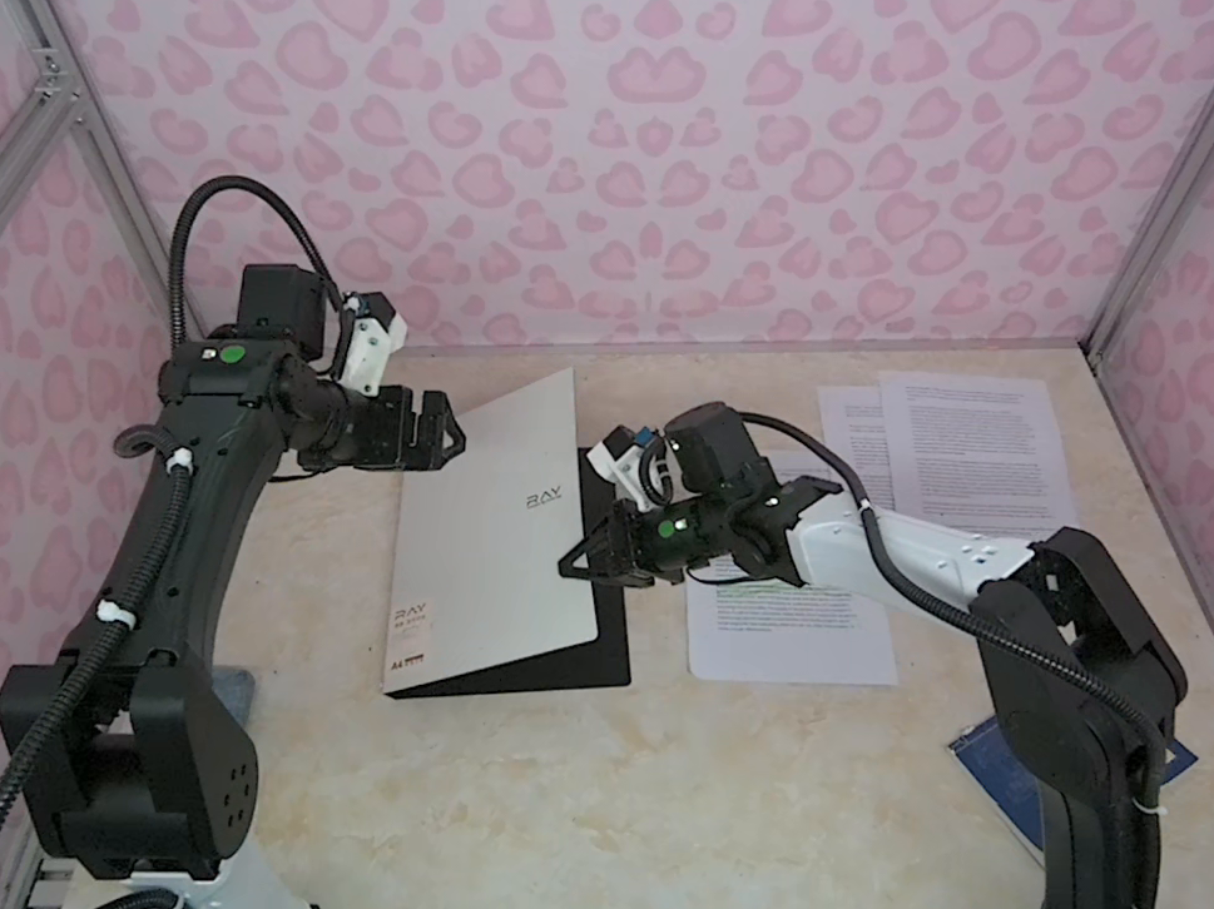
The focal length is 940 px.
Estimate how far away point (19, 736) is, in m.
0.45
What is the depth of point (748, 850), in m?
0.84
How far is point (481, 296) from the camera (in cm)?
119.7
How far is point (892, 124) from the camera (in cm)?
102.2
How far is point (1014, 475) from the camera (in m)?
1.11
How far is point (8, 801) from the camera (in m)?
0.39
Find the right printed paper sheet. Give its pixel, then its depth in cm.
(956, 445), 113.1 cm
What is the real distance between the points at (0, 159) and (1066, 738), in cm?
95.0
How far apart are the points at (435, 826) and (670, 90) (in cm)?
76.7
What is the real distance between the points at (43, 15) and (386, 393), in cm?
52.4
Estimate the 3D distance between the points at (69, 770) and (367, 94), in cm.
74.2
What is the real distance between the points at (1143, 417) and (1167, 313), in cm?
13.9
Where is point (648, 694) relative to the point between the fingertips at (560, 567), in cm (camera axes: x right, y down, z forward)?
8.5, 13.3, 4.8
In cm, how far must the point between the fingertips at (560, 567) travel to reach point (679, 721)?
19.7
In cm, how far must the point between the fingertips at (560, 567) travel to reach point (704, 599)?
19.7
